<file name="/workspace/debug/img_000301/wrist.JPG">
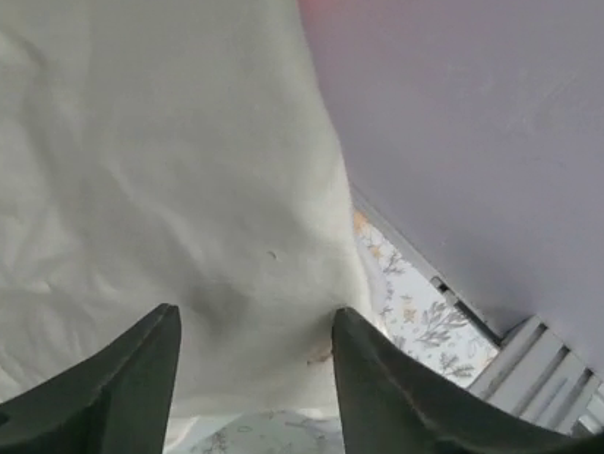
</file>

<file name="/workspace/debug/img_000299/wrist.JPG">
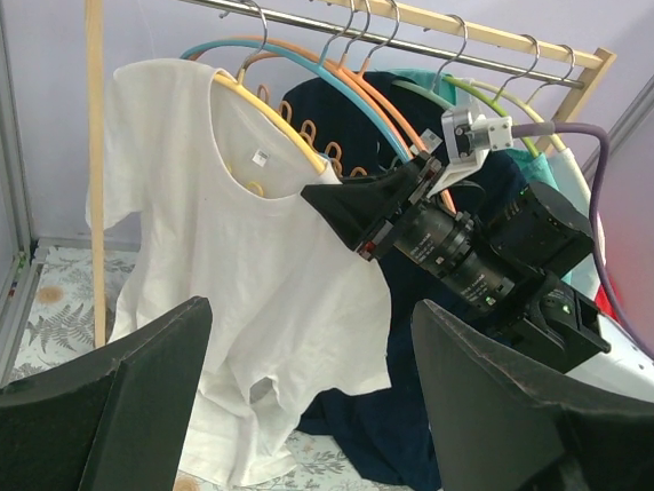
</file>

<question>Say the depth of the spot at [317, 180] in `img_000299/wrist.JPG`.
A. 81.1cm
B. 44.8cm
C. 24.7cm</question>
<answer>B. 44.8cm</answer>
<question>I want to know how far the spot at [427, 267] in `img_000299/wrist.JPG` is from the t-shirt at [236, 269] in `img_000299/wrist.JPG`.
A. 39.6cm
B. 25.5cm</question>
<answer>B. 25.5cm</answer>
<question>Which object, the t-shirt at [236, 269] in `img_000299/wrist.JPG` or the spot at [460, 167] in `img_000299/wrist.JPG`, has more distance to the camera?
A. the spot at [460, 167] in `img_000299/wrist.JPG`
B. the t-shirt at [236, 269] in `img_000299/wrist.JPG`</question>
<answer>B. the t-shirt at [236, 269] in `img_000299/wrist.JPG`</answer>
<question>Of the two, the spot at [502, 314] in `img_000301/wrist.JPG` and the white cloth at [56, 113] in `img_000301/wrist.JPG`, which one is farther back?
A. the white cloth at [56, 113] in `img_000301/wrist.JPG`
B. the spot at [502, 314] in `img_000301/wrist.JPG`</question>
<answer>B. the spot at [502, 314] in `img_000301/wrist.JPG`</answer>
